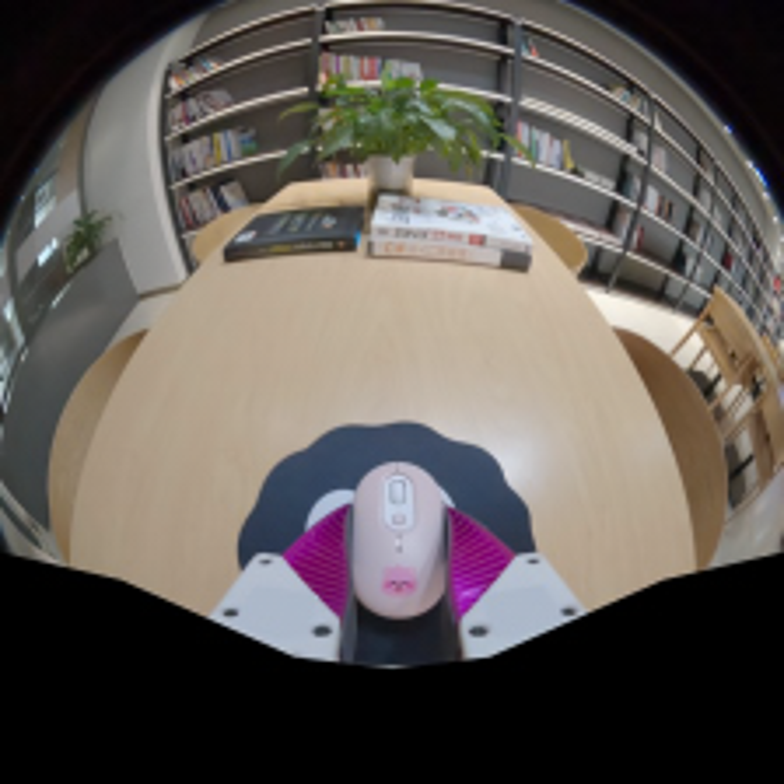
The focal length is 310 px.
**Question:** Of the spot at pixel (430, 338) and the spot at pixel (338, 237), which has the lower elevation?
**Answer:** spot at pixel (430, 338)

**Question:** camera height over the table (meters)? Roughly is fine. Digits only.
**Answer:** 0.22

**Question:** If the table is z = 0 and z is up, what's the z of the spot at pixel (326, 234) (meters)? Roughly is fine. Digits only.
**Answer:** 0.03

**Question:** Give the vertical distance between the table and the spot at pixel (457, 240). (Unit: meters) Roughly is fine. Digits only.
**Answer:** 0.04

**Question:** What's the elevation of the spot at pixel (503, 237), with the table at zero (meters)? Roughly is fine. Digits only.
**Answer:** 0.05

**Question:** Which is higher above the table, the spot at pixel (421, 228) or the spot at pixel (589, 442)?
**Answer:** spot at pixel (421, 228)

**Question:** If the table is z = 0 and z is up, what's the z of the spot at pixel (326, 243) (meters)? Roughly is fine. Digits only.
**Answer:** 0.02

